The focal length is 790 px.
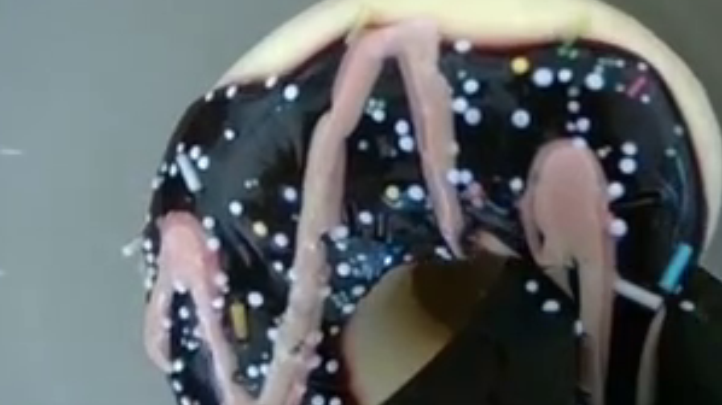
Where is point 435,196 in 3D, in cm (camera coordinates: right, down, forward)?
(1.0, -0.1, 9.8)

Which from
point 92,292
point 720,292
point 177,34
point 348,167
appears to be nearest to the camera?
point 720,292

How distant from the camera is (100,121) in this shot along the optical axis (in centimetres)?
13.8

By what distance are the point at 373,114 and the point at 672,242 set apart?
0.040 m

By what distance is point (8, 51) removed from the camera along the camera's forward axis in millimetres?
137

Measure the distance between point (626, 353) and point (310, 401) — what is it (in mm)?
46

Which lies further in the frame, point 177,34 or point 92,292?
point 92,292

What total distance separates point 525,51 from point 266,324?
0.169 feet

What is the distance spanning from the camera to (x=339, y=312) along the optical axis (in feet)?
0.358

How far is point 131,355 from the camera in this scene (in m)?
0.152

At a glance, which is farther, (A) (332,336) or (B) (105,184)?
(B) (105,184)

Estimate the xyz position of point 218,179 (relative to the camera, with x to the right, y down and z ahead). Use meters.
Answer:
(-0.018, -0.003, 0.111)

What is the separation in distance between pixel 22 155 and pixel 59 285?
0.024 metres

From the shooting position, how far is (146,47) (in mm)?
131

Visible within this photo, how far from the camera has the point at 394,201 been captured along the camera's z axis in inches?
3.97

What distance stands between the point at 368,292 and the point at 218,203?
24mm

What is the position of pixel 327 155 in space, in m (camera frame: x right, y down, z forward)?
(-0.004, -0.006, 0.103)

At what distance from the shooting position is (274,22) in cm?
12.4

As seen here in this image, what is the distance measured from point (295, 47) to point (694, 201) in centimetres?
5.5

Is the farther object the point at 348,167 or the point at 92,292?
the point at 92,292

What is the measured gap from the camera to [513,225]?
9.5 centimetres

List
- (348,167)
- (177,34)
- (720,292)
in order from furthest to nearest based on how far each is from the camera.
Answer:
(177,34) → (348,167) → (720,292)

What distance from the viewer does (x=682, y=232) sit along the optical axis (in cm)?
8.7
